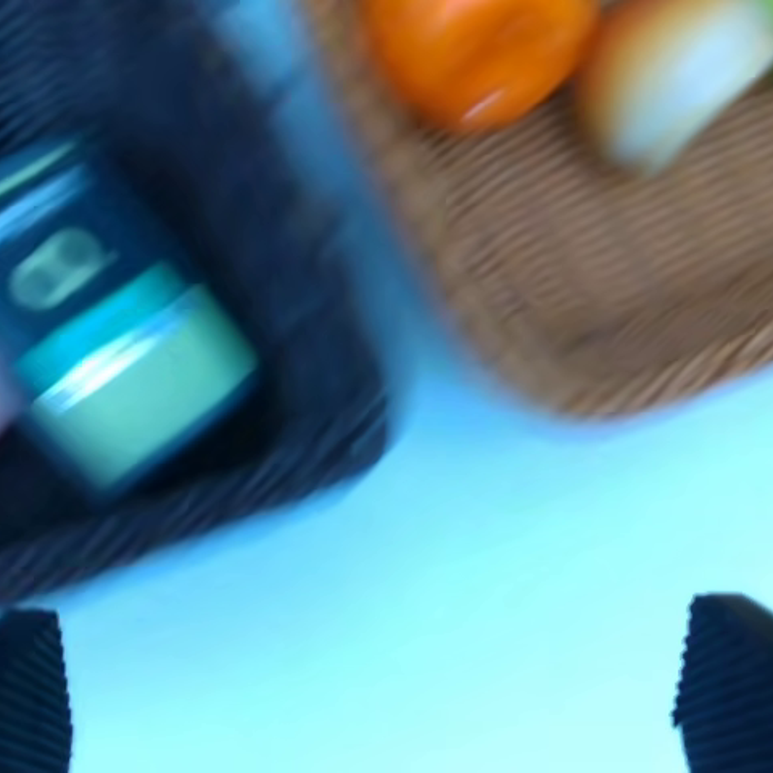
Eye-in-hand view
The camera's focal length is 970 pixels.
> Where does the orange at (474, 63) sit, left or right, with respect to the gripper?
Right.
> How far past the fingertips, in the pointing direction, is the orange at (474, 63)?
Around 22.6cm.
